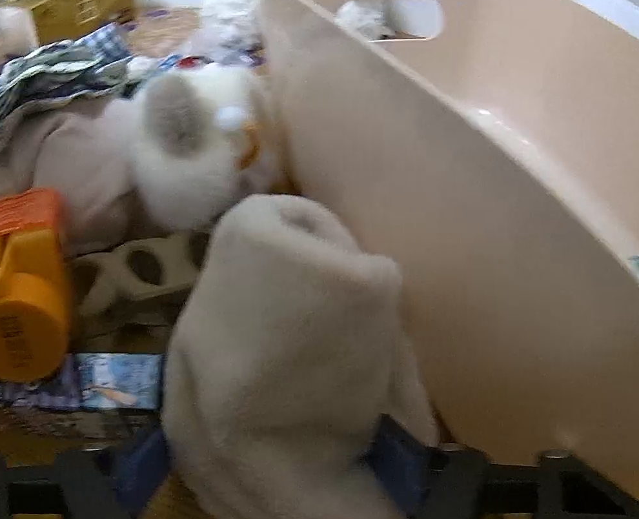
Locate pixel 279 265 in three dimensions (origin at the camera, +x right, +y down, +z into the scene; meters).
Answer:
(-0.009, 0.001, 0.113)

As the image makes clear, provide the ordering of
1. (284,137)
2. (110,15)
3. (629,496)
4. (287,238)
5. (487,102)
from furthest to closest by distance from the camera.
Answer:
(110,15)
(487,102)
(284,137)
(287,238)
(629,496)

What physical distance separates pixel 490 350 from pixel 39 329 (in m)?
0.140

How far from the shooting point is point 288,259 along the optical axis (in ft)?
0.369

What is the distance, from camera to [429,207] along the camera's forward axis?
13.3 centimetres

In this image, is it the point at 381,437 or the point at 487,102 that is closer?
the point at 381,437

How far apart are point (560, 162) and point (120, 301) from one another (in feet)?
0.926

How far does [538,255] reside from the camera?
9.8 cm

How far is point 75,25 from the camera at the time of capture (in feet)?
1.336

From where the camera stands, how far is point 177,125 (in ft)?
0.590

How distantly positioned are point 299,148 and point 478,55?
184 mm

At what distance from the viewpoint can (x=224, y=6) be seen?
1.205 feet

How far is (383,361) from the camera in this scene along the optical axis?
122 millimetres

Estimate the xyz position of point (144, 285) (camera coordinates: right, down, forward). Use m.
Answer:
(-0.067, 0.009, 0.176)

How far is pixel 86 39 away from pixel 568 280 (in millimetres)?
238

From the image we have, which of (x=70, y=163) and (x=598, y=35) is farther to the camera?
(x=598, y=35)

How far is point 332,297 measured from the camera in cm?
11.1
